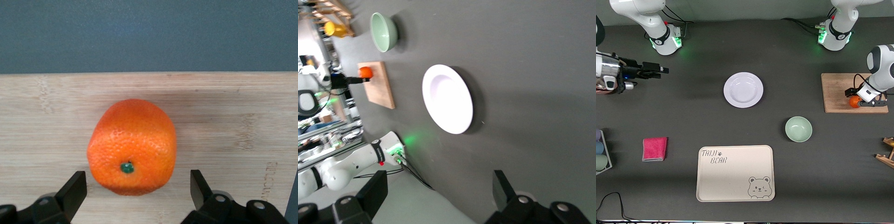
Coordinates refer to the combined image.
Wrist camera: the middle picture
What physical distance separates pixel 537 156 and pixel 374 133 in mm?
1200

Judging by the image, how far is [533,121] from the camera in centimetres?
39.6

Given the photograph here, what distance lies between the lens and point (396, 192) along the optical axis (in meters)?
0.960

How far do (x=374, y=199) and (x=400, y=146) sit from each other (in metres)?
0.910

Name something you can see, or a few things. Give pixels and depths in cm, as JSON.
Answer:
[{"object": "plate", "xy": [447, 99], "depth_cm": 57.8}, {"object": "orange", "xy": [365, 73], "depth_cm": 91.8}]

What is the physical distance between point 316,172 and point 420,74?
66.7 cm

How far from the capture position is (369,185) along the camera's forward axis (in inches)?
4.90

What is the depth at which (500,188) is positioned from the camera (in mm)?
124

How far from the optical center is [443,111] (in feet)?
1.983

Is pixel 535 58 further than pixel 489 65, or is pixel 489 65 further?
pixel 489 65

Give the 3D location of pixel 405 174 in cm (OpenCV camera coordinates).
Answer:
(-25.8, 37.1, 107.6)

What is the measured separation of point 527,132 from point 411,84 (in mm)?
473

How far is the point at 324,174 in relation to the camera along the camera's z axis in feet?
2.631

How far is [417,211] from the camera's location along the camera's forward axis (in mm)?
824

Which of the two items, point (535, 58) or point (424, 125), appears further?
point (424, 125)

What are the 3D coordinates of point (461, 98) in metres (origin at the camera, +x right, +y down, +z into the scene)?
(0.038, -0.041, 0.515)

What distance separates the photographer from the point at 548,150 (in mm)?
394

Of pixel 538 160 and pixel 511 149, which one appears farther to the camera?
pixel 511 149
